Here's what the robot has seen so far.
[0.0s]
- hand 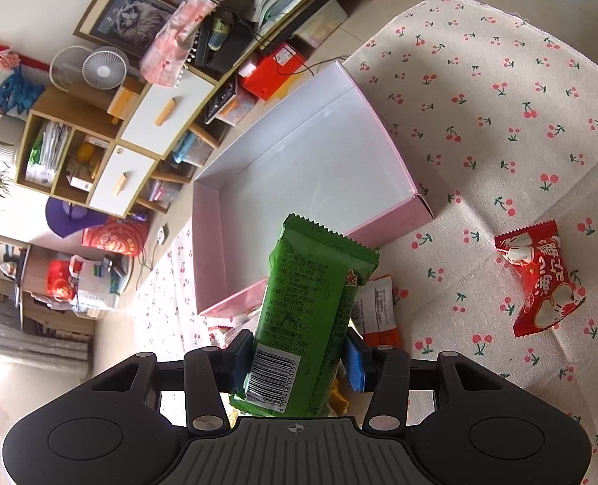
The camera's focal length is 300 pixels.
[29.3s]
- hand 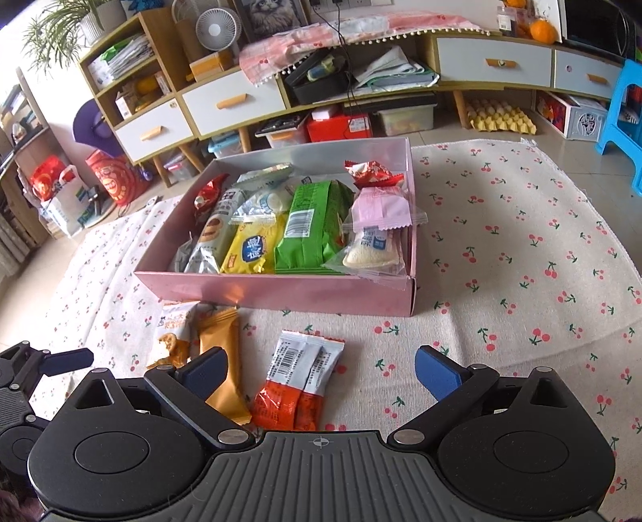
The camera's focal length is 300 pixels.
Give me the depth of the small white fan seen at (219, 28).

75.9 centimetres

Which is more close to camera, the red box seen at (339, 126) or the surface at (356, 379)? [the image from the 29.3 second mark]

the surface at (356, 379)

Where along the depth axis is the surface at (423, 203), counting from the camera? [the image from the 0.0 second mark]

19.5 centimetres

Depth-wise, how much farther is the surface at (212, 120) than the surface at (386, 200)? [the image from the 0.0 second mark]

87.3 centimetres

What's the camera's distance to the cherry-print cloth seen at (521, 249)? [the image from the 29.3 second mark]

21.7 centimetres

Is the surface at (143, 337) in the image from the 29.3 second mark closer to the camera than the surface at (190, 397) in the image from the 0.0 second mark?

nope

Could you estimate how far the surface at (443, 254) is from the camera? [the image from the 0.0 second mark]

20.4 centimetres

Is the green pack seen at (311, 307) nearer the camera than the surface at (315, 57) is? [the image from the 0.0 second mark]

yep

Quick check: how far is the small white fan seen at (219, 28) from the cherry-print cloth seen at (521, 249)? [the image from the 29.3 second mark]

116.6 centimetres

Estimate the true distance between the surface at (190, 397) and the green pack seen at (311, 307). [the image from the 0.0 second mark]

6.5 centimetres

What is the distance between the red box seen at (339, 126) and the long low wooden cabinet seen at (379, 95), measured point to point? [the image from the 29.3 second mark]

18.6 centimetres

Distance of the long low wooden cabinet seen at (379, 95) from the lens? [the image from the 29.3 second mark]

86.2 centimetres

